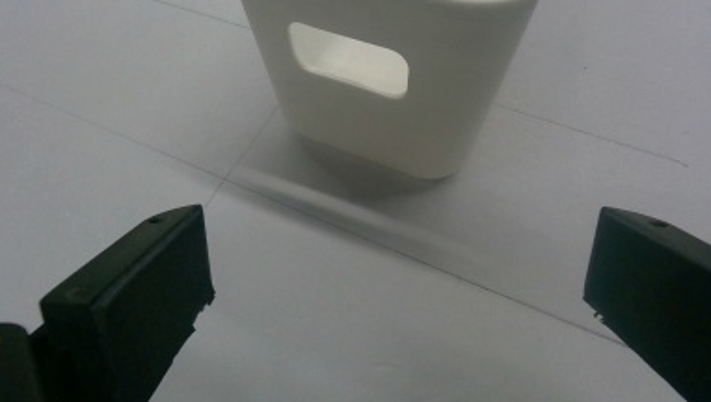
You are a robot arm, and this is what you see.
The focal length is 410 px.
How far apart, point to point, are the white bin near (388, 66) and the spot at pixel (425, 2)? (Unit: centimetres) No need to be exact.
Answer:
12 cm
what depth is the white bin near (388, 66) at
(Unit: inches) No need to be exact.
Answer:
8 in
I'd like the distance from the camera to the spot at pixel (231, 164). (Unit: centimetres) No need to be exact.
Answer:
19 cm
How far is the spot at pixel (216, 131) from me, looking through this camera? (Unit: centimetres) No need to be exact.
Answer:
20 cm
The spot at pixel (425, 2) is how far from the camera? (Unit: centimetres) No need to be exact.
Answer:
10 cm
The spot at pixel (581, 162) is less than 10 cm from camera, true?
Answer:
nope
